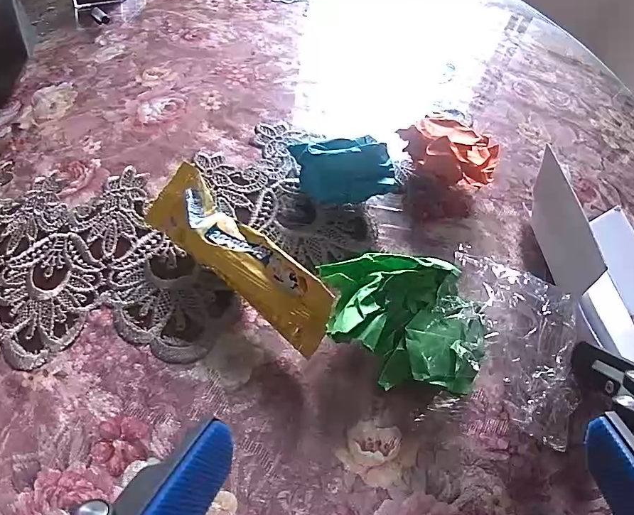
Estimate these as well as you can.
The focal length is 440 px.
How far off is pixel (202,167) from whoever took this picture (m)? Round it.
0.27 meters
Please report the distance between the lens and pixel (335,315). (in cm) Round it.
19 centimeters
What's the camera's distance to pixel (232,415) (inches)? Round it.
7 inches
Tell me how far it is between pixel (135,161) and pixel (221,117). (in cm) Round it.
7 centimeters
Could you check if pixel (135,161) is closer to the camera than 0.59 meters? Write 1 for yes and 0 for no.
1
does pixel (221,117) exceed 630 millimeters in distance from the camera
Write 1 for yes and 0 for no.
0
